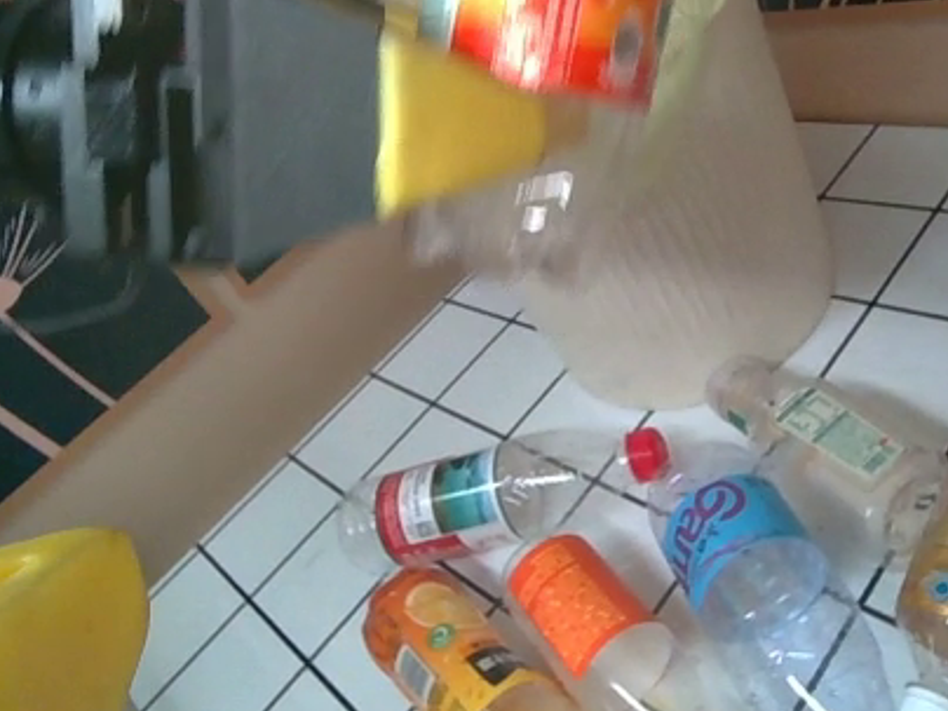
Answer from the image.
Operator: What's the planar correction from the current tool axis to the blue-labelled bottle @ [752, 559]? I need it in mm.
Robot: 87 millimeters right; 265 millimeters down
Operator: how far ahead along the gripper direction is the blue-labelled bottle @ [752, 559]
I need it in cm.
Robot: Around 25.7 centimeters
